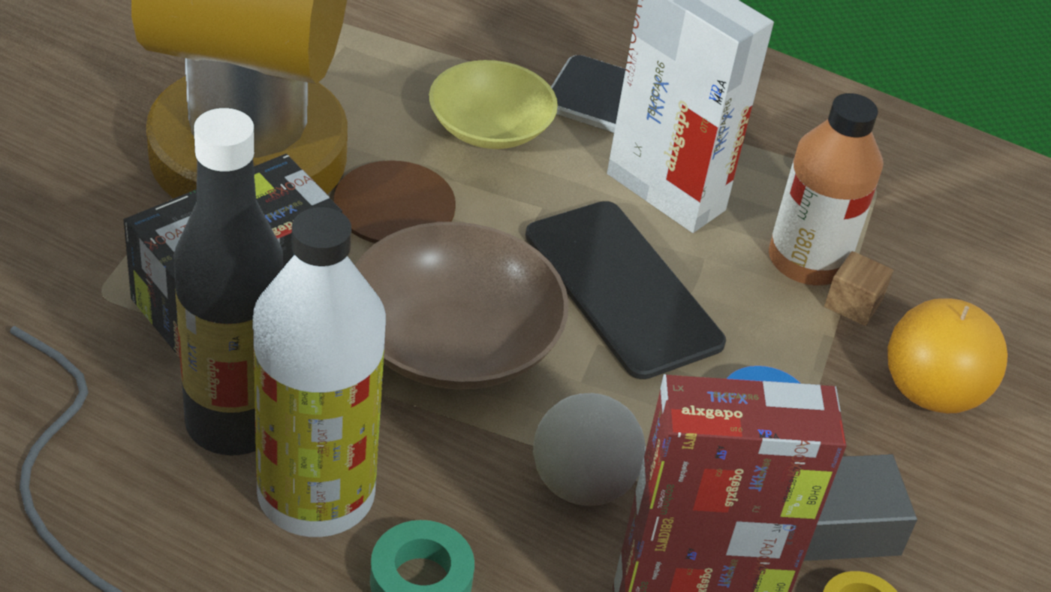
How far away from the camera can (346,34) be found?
1.296 m

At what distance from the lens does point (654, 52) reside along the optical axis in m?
1.114

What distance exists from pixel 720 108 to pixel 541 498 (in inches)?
11.47

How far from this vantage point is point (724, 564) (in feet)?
2.864

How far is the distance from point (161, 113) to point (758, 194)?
17.05 inches

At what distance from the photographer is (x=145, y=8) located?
3.413ft

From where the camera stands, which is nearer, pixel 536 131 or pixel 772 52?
pixel 536 131

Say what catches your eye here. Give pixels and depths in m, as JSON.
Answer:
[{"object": "block", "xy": [858, 288], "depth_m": 1.108}]

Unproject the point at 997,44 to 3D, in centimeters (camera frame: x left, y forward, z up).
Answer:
(-69.6, 243.5, 37.0)

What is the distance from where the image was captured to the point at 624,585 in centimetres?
90.9

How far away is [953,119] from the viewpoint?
2298 mm

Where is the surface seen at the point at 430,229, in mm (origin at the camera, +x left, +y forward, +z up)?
(63, 1098, 44)

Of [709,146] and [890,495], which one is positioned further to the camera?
[709,146]

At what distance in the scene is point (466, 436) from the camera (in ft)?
3.356

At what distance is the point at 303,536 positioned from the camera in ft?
3.142

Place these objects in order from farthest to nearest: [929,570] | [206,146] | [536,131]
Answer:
[536,131]
[929,570]
[206,146]

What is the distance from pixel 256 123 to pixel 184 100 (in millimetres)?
85

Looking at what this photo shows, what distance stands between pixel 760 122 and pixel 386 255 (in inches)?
13.65
